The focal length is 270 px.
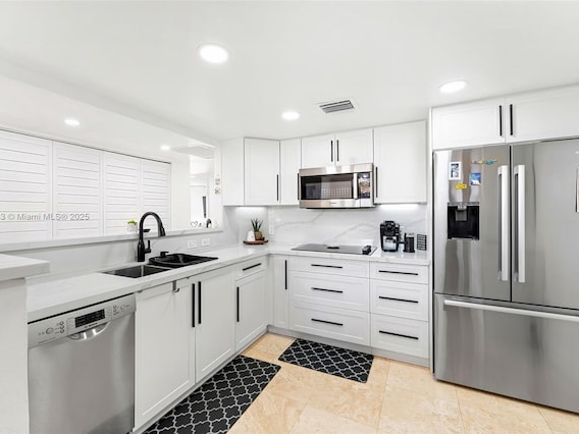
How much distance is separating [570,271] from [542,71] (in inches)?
51.2

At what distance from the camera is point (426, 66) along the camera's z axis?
1652mm

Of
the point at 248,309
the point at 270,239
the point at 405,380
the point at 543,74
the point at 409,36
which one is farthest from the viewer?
the point at 270,239

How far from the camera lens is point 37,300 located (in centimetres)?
125

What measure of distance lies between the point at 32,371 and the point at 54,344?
0.11 m

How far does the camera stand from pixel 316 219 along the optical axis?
341cm

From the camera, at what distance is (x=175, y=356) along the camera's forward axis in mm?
1807

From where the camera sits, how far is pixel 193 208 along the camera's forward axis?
5552mm

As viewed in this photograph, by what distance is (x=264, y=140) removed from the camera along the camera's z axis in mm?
3241

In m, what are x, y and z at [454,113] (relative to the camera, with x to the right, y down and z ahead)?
(1.32, -0.83, 2.18)

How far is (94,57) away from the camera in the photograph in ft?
4.92

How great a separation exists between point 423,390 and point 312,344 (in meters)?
1.04

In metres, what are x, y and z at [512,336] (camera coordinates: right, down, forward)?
(1.58, 0.85, 1.94)

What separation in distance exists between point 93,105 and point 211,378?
227 cm

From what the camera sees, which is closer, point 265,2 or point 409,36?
point 265,2

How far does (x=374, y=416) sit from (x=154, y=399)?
142cm

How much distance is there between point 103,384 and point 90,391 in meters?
0.06

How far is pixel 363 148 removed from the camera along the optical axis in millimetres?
2840

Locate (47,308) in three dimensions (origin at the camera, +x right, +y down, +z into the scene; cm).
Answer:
(-106, 40, 115)

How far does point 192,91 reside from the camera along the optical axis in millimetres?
1929

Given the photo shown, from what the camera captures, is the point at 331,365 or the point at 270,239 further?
the point at 270,239

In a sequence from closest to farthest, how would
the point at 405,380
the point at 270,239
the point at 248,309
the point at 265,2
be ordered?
1. the point at 265,2
2. the point at 405,380
3. the point at 248,309
4. the point at 270,239

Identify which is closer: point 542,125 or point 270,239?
point 542,125
